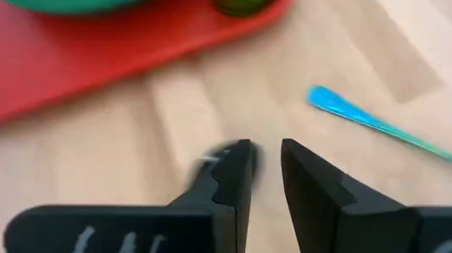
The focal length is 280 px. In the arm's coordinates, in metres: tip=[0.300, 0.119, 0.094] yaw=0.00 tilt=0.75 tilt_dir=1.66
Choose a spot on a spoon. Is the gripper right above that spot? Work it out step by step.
Spoon: at (325, 98)
Going straight down, the gripper lands at: (263, 179)
Error right in the image ~ 0.052 m
Error up in the image ~ 0.065 m
Image right, in the arm's axes = (cos(yaw), sin(yaw)) = (cos(0.00), sin(0.00)) = (1.000, 0.000)
Image up, in the arm's axes = (-sin(yaw), cos(yaw)) = (0.000, 1.000)
Move = error right * image right + error up * image up = 0.052 * (1.000, 0.000) + 0.065 * (0.000, 1.000) = (0.052, 0.065) m
Goal = tip + move = (0.300, 0.119) + (0.052, 0.065) = (0.352, 0.184) m
Length of the move = sqrt(0.052**2 + 0.065**2) = 0.083 m
Lined up (within 0.02 m)? 0.083 >= 0.02, so no
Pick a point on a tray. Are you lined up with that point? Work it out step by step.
Tray: at (42, 57)
Going straight down, the gripper lands at: (263, 179)
Error right in the image ~ -0.200 m
Error up in the image ~ 0.108 m
Image right, in the arm's axes = (cos(yaw), sin(yaw)) = (cos(0.00), sin(0.00)) = (1.000, 0.000)
Image up, in the arm's axes = (-sin(yaw), cos(yaw)) = (0.000, 1.000)
Move = error right * image right + error up * image up = -0.200 * (1.000, 0.000) + 0.108 * (0.000, 1.000) = (-0.200, 0.108) m
Goal = tip + move = (0.300, 0.119) + (-0.200, 0.108) = (0.100, 0.227) m
Length of the move = sqrt((-0.200)**2 + 0.108**2) = 0.227 m
Lined up (within 0.02 m)? 0.227 >= 0.02, so no
